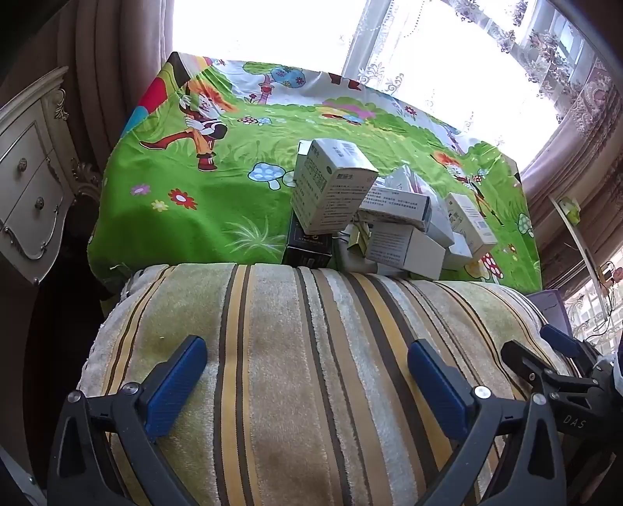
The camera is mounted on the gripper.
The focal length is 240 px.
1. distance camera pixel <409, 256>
Close to 184 mm.
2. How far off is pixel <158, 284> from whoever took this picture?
150 mm.
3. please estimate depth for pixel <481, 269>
It's 302 mm away.
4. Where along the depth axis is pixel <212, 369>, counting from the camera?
Its depth is about 103 mm.
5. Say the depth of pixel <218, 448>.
Roughly 70 mm from the viewpoint.
